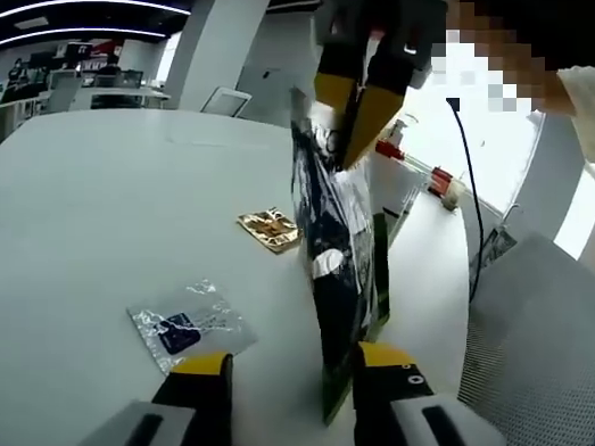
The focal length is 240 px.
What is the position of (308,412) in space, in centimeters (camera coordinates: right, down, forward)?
(0.7, 10.2, 10.0)

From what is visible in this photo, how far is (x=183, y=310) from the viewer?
0.132 meters

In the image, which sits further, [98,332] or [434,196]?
[434,196]

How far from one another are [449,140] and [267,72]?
8.239 ft

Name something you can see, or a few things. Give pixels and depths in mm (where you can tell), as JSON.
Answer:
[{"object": "grey mesh chair", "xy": [540, 353]}, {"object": "small brown-gold packet", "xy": [269, 229], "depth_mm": 255}, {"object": "white table", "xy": [68, 226]}]

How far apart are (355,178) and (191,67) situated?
2.868 metres

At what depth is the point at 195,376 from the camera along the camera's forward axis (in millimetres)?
72

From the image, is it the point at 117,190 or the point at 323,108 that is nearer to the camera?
the point at 323,108

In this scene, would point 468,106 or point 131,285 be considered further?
point 468,106

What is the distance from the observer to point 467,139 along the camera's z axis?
6.097 feet

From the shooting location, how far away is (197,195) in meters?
0.272

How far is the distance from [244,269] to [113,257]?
10.7 cm

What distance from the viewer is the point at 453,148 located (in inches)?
77.53

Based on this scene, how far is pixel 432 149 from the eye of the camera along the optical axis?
2.107 meters

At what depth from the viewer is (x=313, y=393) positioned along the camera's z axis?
11.2cm

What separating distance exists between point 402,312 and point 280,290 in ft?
0.404

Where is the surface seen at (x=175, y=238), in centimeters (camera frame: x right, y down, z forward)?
(-10.5, 1.2, 18.9)

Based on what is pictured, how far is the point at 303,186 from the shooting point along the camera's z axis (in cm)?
9.7
